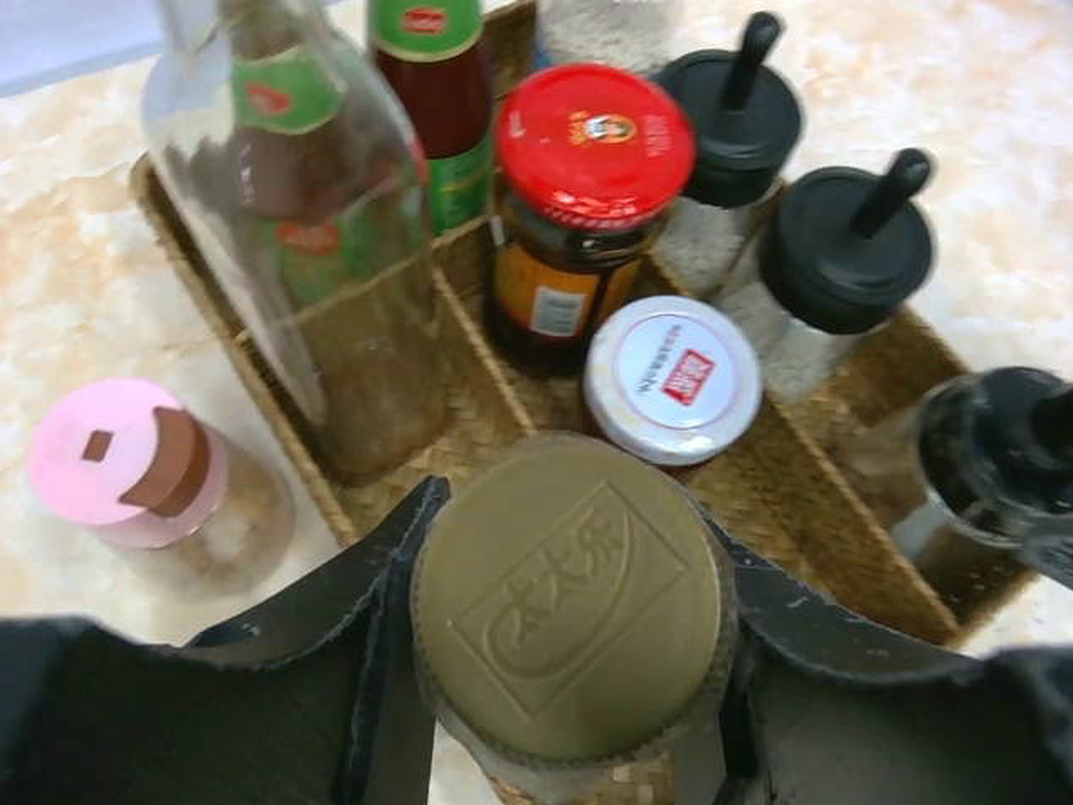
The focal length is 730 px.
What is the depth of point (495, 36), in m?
0.356
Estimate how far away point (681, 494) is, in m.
0.088
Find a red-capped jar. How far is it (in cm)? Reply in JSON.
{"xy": [591, 126], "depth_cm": 24.0}
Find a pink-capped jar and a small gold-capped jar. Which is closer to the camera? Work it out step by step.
Pink-capped jar: pixel (140, 474), depth ~ 21.2 cm
Small gold-capped jar: pixel (572, 587), depth ~ 8.2 cm
Comparison: 8.2 < 21.2
Answer: small gold-capped jar
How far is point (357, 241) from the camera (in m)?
0.176
